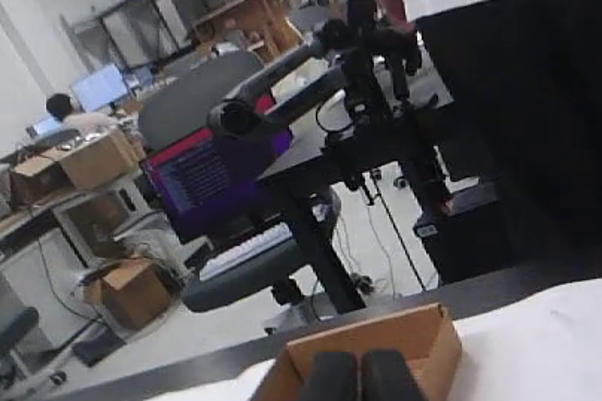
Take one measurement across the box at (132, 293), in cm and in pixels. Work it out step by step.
Actual size: about 25.8 cm
Opposite edges: (106, 307), (160, 280)
Size in the image = sqrt((160 - 106)^2 + (307 - 280)^2) = 60 px
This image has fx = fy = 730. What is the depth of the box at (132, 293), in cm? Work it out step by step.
Distance from the camera = focal length * actual size / size in the image = 730 * 25.8 / 60 = 313.9 cm
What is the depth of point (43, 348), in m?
3.269
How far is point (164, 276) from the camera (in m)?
3.421
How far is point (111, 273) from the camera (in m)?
3.376
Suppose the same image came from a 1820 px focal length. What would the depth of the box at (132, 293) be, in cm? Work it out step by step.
Distance from the camera = focal length * actual size / size in the image = 1820 * 25.8 / 60 = 782.6 cm
